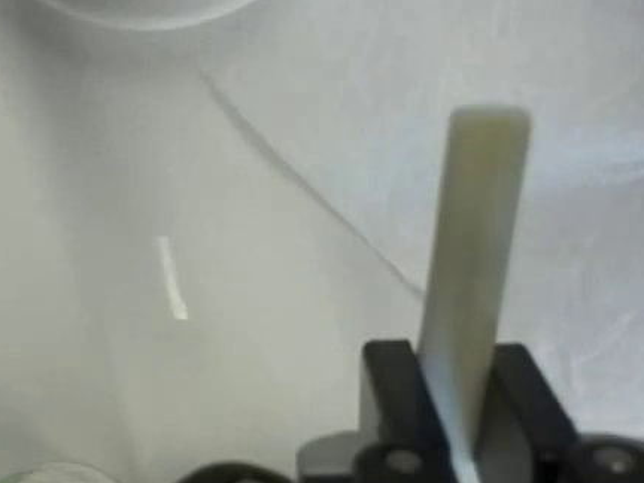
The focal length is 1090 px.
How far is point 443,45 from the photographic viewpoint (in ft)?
1.004

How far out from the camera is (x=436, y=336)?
0.534 feet

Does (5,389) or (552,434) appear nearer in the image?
(552,434)

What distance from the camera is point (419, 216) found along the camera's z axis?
0.317 m

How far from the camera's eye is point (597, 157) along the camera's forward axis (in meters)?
0.305

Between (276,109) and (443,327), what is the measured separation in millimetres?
167

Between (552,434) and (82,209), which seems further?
(82,209)

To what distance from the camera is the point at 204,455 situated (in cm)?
34.5

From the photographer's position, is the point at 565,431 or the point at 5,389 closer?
the point at 565,431

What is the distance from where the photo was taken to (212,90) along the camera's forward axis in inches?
12.63

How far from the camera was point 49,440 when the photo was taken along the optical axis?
354mm

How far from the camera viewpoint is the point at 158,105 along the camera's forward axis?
0.325 metres

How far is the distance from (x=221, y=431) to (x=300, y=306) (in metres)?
0.050

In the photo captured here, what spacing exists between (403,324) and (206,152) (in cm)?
7.8

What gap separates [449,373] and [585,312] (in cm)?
16.1

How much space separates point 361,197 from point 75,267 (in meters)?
0.094

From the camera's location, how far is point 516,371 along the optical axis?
15.8 centimetres

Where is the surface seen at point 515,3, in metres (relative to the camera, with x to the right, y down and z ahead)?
(0.051, -0.064, 0.301)

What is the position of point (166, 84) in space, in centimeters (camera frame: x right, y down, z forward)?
(-4.6, -4.6, 32.3)

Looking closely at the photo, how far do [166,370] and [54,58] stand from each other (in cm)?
10.2

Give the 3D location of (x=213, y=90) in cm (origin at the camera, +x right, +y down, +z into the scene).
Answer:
(-3.2, -4.4, 32.0)
